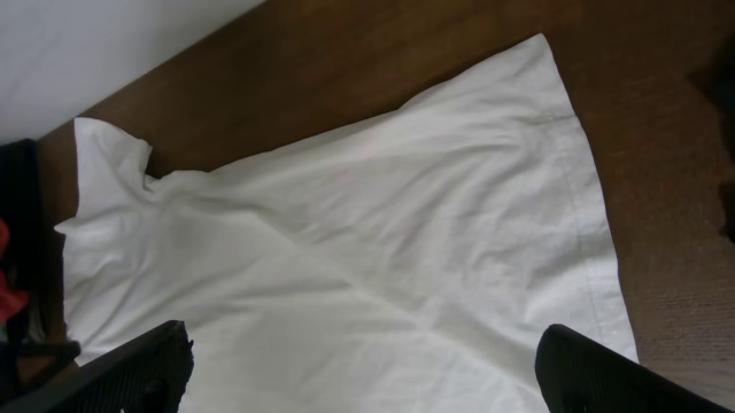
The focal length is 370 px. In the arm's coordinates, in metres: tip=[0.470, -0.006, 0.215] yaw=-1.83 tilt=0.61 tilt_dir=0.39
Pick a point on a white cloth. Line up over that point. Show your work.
White cloth: pixel (369, 262)
Going straight down, the gripper lands at: (473, 260)
Offset right in the picture: about -0.091 m
Offset up in the picture: about -0.005 m
Picture right, in the arm's axes = (cos(yaw), sin(yaw)) = (cos(-1.83), sin(-1.83)) = (-0.256, -0.967)
Picture up, in the arm's axes = (-sin(yaw), cos(yaw)) = (0.967, -0.256)
Move = offset right * picture right + offset up * picture up = -0.091 * (-0.256, -0.967) + (-0.005) * (0.967, -0.256) = (0.018, 0.089) m
Goal = tip + move = (0.470, -0.006) + (0.018, 0.089) = (0.488, 0.083) m
Distance to move = sqrt(0.018^2 + 0.089^2) = 0.091 m
Lined up before the move (within 0.02 m)? 0.091 >= 0.02, so no
